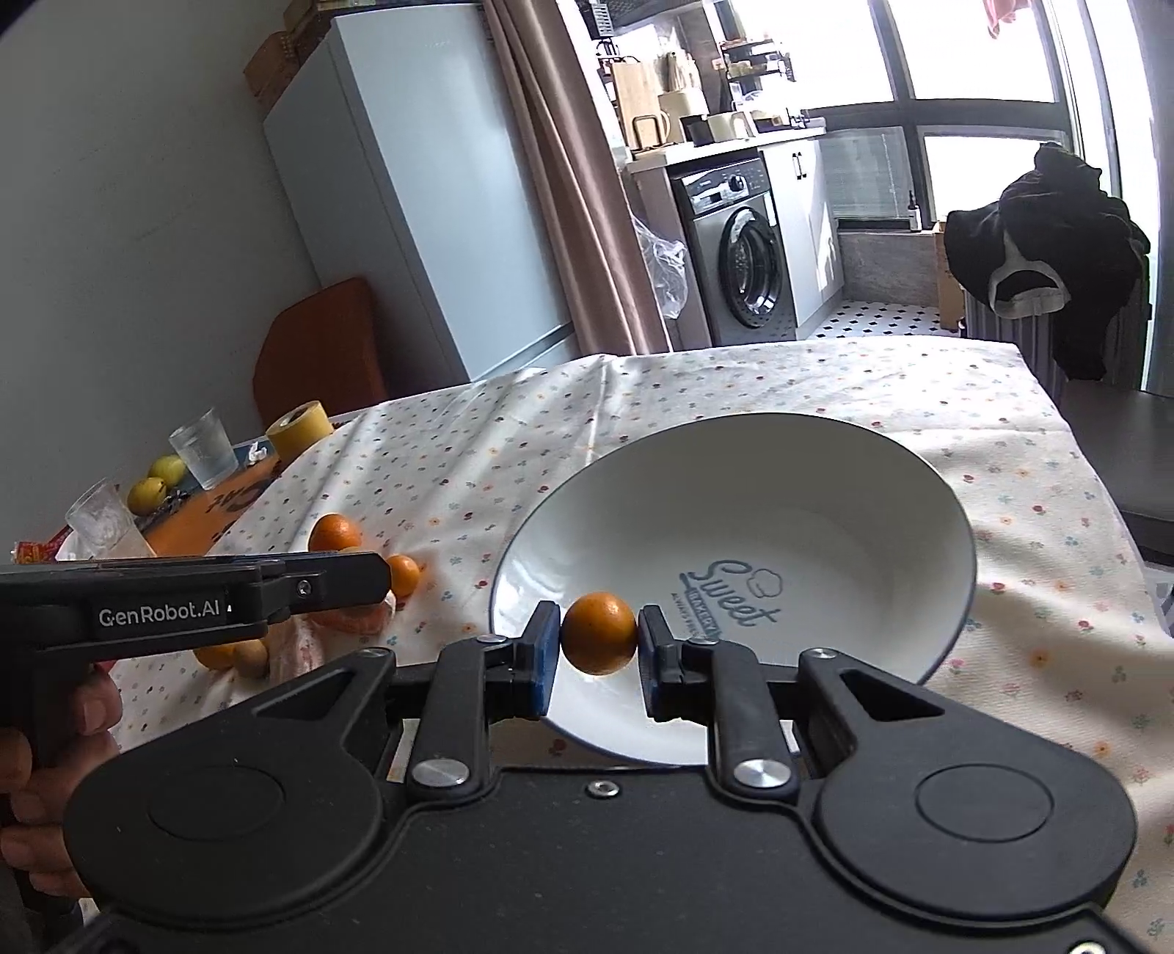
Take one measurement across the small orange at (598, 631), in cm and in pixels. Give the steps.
Physical span ~ 2.1 cm
Endpoints: (598, 591), (598, 676)
Span in pixels = 676 - 591 = 85 px
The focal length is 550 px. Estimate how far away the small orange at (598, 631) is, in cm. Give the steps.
Depth = focal length * physical span / span in pixels = 550 * 2.1 / 85 = 13.6 cm
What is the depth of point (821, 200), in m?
2.14
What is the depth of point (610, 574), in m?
0.27
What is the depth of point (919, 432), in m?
0.30
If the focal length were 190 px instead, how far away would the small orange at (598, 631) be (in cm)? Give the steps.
Depth = focal length * physical span / span in pixels = 190 * 2.1 / 85 = 4.7 cm
